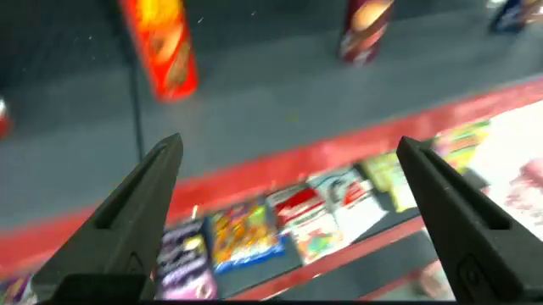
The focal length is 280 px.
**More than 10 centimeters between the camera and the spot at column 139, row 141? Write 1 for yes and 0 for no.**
1

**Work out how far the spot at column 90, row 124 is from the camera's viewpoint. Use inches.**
Around 13.8 inches

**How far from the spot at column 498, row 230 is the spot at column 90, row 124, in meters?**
Around 0.409 meters

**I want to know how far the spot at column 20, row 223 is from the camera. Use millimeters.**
Around 254 millimeters

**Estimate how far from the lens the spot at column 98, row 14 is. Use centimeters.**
Around 41.7 centimeters

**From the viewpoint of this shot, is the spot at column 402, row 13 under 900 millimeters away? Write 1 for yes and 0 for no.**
1

